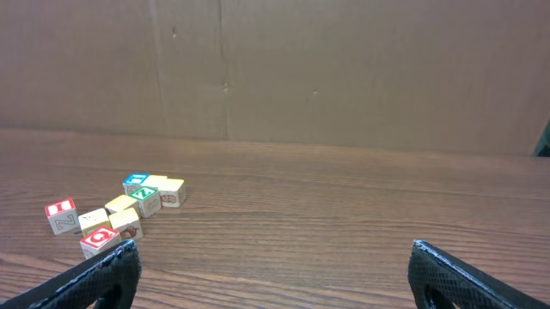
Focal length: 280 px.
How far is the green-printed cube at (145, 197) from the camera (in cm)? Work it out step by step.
Physical size ≈ 4.1 cm
Edge pixels: (140, 188), (154, 212)
Size in pixels = sqrt((154 - 140)^2 + (212 - 188)^2) = 28 px
Depth = focal length * physical size / size in pixels = 280 * 4.1 / 28 = 41.0 cm
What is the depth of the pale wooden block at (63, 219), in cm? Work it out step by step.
Physical size ≈ 3.9 cm
Edge pixels: (58, 203), (67, 230)
Size in pixels = sqrt((67 - 58)^2 + (230 - 203)^2) = 28 px
Depth = focal length * physical size / size in pixels = 280 * 3.9 / 28 = 39.0 cm
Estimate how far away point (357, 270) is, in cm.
31.7
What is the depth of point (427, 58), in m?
0.535
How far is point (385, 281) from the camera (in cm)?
30.4
